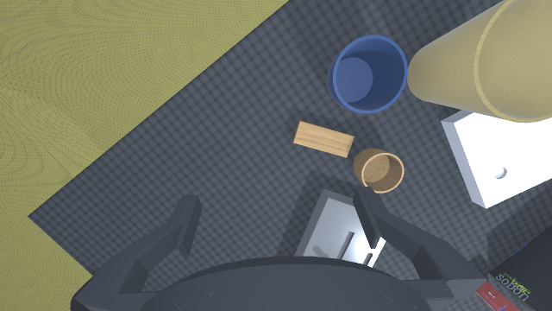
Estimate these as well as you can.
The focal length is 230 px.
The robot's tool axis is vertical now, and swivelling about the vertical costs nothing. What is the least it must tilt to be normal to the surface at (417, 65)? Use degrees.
~82°.
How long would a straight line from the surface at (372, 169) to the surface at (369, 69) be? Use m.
~0.115 meters.
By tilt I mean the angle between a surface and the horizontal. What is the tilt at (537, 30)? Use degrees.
~82°.
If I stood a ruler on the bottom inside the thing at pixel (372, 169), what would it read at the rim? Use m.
~0.026 meters.
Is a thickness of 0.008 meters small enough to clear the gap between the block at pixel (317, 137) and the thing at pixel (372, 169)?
Yes.
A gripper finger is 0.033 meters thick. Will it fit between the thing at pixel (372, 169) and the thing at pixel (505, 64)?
Yes.
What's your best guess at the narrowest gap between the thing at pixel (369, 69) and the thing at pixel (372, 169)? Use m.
~0.048 meters.
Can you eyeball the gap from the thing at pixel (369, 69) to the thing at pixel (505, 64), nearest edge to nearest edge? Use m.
~0.023 meters.
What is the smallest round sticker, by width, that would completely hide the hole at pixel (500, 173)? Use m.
~0.015 meters.
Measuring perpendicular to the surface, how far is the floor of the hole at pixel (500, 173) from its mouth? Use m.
~0.004 meters.
